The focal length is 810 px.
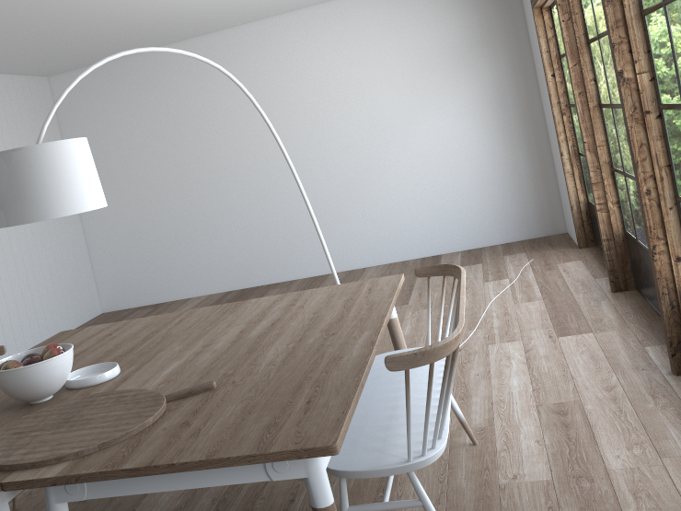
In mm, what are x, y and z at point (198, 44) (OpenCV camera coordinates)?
(-1559, -2311, 8697)

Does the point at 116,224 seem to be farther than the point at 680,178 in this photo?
Yes

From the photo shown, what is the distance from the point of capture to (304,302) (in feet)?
12.3

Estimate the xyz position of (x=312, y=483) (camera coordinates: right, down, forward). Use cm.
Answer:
(-7, 57, 207)

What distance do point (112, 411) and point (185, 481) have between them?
20.6 inches

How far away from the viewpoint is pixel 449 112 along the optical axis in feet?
27.7

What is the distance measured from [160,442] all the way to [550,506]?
61.2 inches

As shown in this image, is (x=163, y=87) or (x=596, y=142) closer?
(x=596, y=142)

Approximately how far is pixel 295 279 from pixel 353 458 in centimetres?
640

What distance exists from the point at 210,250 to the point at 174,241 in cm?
44

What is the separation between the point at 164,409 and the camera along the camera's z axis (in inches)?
98.6

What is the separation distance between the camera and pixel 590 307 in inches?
219

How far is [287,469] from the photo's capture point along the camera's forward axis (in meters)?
2.08

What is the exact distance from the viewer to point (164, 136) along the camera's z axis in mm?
8945

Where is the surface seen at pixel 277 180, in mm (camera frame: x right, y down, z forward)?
(-690, -815, 8842)

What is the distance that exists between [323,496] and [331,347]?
0.84 metres

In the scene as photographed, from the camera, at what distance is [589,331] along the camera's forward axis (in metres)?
5.06

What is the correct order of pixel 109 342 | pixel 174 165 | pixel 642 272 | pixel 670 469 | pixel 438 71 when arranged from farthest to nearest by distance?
pixel 174 165 > pixel 438 71 > pixel 642 272 > pixel 109 342 > pixel 670 469

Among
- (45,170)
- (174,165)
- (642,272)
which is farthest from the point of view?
(174,165)

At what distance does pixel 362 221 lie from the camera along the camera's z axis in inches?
346

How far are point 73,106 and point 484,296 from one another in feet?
17.4

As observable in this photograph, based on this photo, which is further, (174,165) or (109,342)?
(174,165)

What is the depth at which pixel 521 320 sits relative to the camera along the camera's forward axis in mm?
5582
